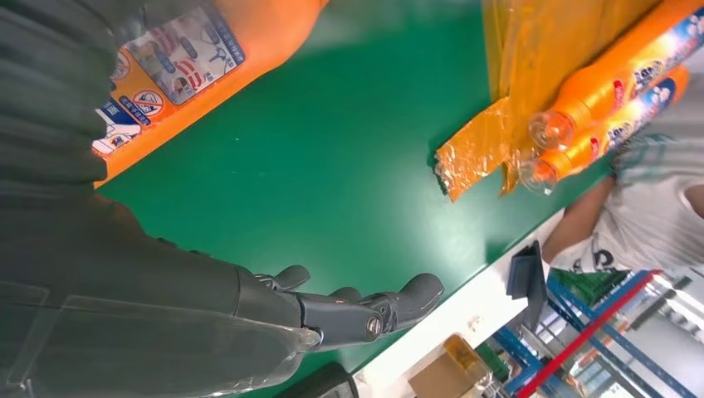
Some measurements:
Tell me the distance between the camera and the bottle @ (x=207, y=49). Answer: Approx. 7.9 inches
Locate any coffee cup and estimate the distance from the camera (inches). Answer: I can't find the coffee cup in this picture.
